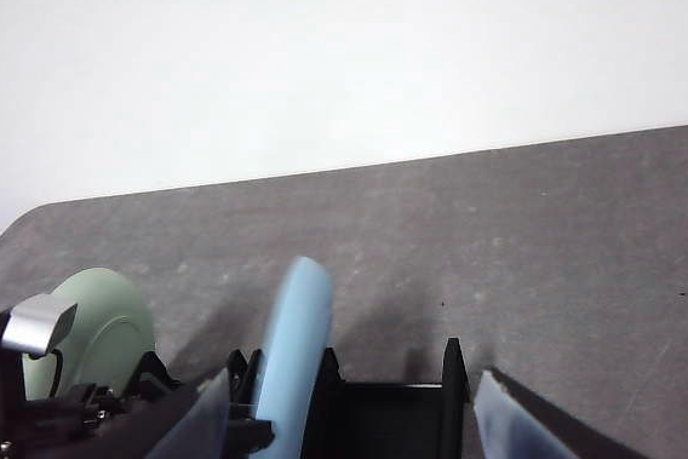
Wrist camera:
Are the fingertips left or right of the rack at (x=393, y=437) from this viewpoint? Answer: left
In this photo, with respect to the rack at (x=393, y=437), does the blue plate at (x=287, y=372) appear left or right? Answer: left
